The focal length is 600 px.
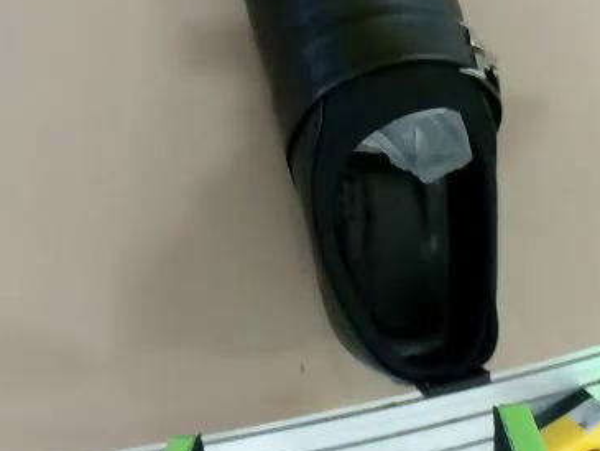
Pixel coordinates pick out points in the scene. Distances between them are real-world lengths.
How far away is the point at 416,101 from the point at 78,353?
20.5 centimetres

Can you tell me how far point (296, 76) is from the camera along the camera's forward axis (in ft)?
0.644

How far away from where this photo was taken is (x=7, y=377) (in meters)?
0.279

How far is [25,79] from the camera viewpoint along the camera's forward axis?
249 mm

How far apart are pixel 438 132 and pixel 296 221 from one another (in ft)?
0.341

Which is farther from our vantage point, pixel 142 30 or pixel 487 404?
pixel 487 404

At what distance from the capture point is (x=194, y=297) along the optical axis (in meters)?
0.283

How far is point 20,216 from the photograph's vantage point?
0.263m

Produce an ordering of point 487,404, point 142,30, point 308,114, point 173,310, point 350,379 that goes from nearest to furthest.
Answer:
point 308,114, point 142,30, point 173,310, point 350,379, point 487,404

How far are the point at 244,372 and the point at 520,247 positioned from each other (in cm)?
15.8

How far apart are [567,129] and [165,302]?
223 mm

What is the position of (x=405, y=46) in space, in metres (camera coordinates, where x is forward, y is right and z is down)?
(0.182, 0.033, -0.057)

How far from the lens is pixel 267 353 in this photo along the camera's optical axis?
29.5 centimetres

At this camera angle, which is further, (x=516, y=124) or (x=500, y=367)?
(x=500, y=367)

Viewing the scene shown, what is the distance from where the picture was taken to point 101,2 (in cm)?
24.6

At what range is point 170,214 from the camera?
0.273 meters

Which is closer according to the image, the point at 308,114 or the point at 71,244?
the point at 308,114

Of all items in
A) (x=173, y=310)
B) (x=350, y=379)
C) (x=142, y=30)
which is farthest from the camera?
(x=350, y=379)

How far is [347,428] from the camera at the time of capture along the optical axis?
47.2cm

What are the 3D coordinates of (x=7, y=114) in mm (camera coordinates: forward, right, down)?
(251, -135, -53)

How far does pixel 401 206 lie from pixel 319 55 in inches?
2.40

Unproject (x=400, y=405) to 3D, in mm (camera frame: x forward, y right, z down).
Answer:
(474, 82, 149)

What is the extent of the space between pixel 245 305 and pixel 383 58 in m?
0.149
